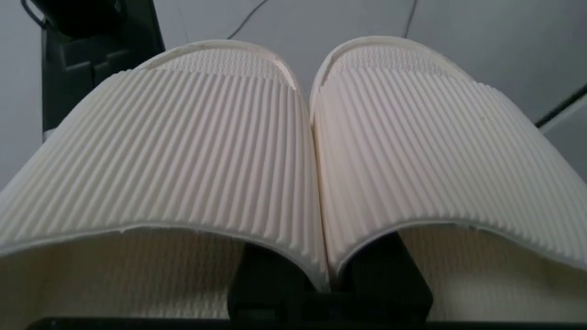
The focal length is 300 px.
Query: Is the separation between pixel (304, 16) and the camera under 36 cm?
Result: No.
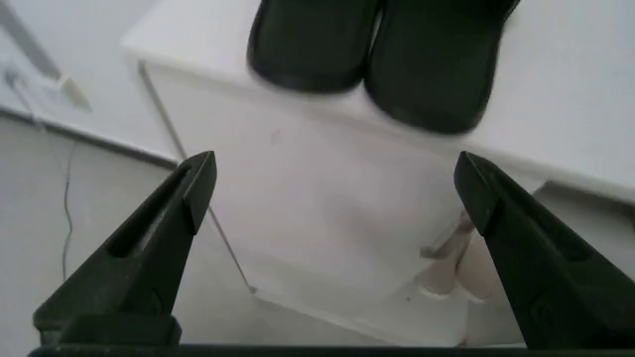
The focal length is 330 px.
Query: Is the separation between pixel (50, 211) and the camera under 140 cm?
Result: Yes.
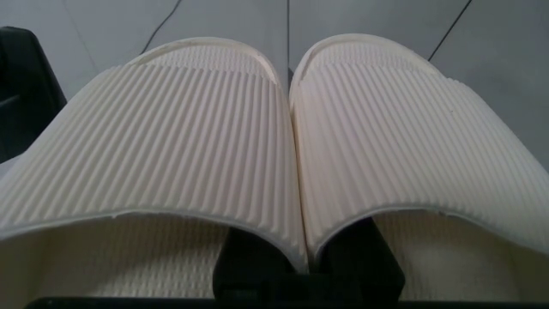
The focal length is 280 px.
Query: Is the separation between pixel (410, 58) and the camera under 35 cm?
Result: Yes.
